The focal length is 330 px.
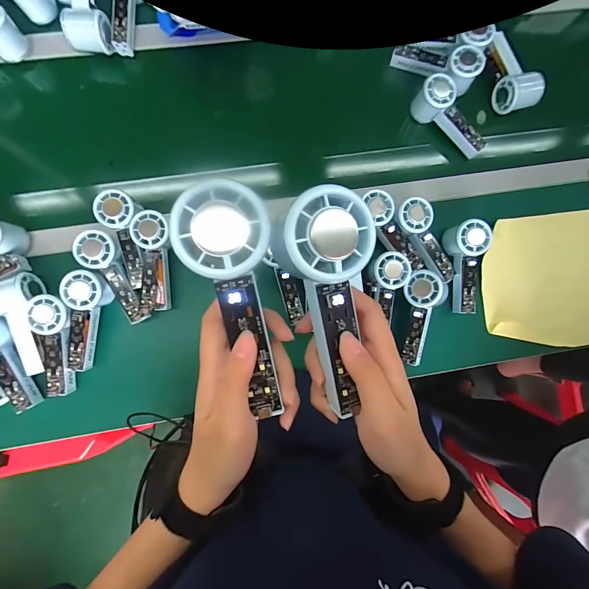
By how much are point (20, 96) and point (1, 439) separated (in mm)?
695

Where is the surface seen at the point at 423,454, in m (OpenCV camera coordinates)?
(0.089, 0.111, 0.228)

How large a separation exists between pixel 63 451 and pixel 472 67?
1067 mm

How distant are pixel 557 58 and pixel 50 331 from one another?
1.230 metres

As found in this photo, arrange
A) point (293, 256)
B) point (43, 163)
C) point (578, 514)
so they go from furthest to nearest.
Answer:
point (43, 163), point (578, 514), point (293, 256)

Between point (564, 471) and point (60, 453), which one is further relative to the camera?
point (60, 453)

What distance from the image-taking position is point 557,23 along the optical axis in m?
0.800

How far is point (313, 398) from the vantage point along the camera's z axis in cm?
25.0

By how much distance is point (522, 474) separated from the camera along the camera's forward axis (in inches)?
31.85

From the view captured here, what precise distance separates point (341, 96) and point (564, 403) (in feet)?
4.014

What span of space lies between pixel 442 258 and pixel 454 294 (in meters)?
0.067

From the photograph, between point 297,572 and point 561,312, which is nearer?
point 297,572

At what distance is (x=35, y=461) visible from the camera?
0.690 meters

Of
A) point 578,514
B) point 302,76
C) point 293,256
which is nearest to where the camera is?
point 293,256

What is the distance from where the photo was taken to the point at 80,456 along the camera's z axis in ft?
2.300

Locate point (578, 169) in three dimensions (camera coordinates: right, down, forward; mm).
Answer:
(507, -223, 586)

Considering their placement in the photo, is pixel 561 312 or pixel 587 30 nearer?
pixel 561 312

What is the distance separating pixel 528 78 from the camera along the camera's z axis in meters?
0.556

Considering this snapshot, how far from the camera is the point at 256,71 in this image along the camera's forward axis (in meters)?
0.679

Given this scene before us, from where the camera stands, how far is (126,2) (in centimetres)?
54.6

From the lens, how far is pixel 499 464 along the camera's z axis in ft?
2.910

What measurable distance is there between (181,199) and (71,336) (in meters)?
0.416

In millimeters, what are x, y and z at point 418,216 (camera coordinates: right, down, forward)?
(196, -123, 519)
